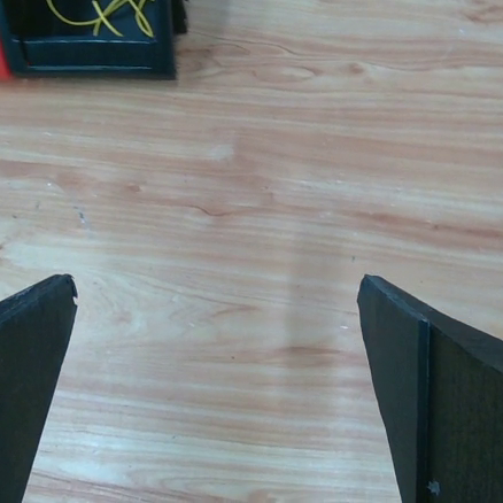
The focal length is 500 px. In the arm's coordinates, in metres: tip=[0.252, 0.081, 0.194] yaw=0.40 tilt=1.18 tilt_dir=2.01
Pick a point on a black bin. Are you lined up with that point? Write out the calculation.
Black bin: at (51, 48)
Going straight down, the gripper lands at: (250, 340)
Error right in the picture ~ -0.132 m
Error up in the picture ~ 0.193 m
Picture right, in the arm's axes = (cos(yaw), sin(yaw)) = (cos(0.40), sin(0.40)) = (0.921, 0.389)
Picture up, in the arm's axes = (-sin(yaw), cos(yaw)) = (-0.389, 0.921)
Move = error right * picture right + error up * picture up = -0.132 * (0.921, 0.389) + 0.193 * (-0.389, 0.921) = (-0.197, 0.126) m
Goal = tip + move = (0.252, 0.081) + (-0.197, 0.126) = (0.055, 0.207) m
Distance to move = sqrt((-0.197)**2 + 0.126**2) = 0.234 m
Lined up (within 0.02 m)? 0.234 >= 0.02, so no
